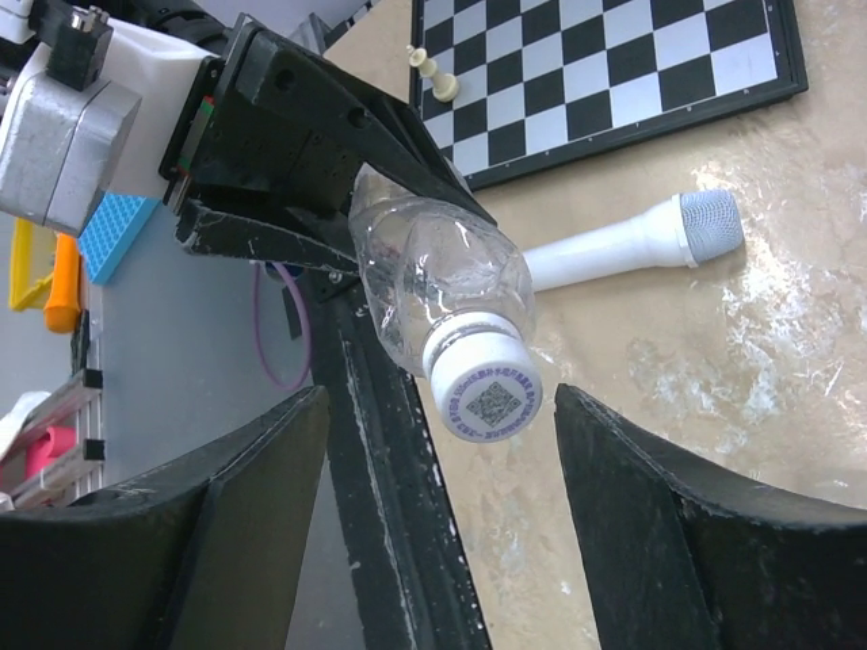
Projected onto the approach axis, the distance from the fingertips to the white microphone comes to 178 mm.
Compared with the jaws, the white cap is off to the right.
The side-to-side move that centers the gripper on the white microphone is 154 mm to the right.
The approach-axis offset between the TCP and the bottle is 40 mm.
